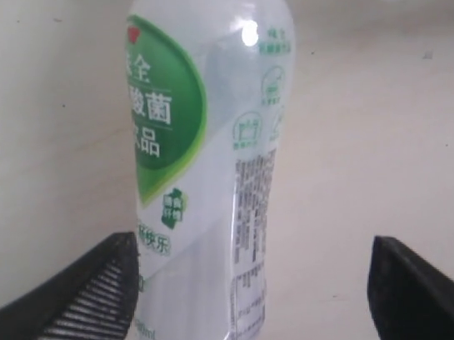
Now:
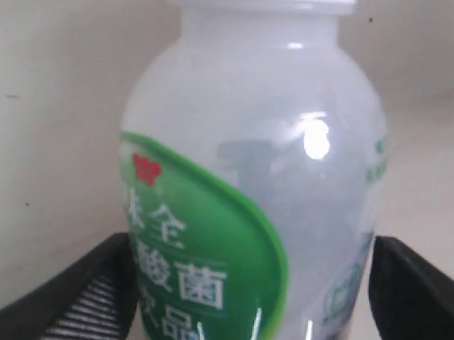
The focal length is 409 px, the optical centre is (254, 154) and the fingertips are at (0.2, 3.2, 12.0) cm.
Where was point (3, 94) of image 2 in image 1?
[51, 18]
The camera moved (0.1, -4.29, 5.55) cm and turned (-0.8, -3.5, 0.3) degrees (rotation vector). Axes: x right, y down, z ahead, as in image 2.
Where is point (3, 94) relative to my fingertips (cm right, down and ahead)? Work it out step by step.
Match in image 1: (51, 18)
Lens distortion: small
Without the rotation = (51, 18) rotated by (0.8, 3.5, -0.3) degrees = (80, 16)
Shift in y = 16 - 94 = -78 px
Pixels from centre = 16 - 154 = -138 px
Depth = (focal length * move down - pixels from centre * move ahead) / shift = (409 * (-4.29) - (-138) * 5.55) / (-78) = (-1754.61 - (-765.9)) / (-78) = -988.71 / (-78) = 12.7 cm
Right of the camera = (x - centre x) * depth / focal length = (3 - 254) * 12.7 / 409 = -7.8 cm
Down from the camera = (y - centre y) * depth / focal length = (94 - 154) * 12.7 / 409 = -1.9 cm
From the fingertips = (right, down, depth) - fingertips = (-7.8, -1.9, 12.7) - (0.2, 3.2, 12.0) = (-8.0, -5.1, 0.7) cm
Is that point where the fingertips would close? no
